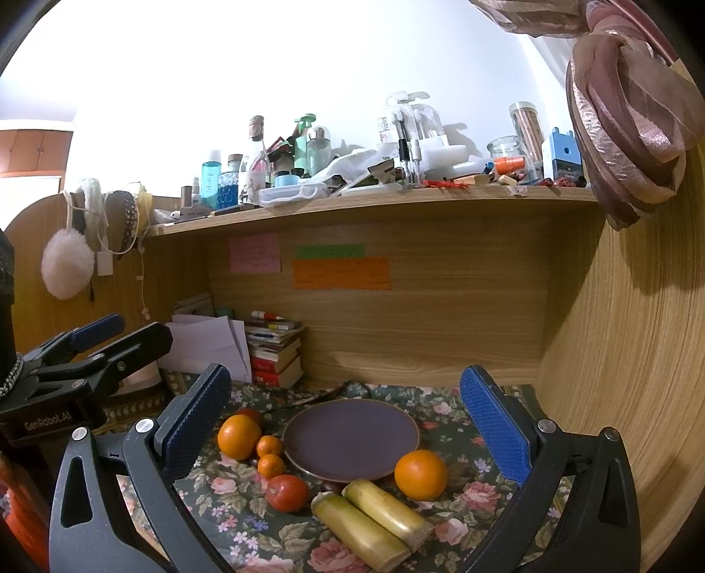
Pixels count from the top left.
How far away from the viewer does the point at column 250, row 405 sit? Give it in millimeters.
450

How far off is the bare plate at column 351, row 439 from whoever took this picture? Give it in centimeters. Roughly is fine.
36

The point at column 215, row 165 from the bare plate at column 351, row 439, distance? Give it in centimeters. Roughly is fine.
57

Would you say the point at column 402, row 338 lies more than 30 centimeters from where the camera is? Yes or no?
Yes

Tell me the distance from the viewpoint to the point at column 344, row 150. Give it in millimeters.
512

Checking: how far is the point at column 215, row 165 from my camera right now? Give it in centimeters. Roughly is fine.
48

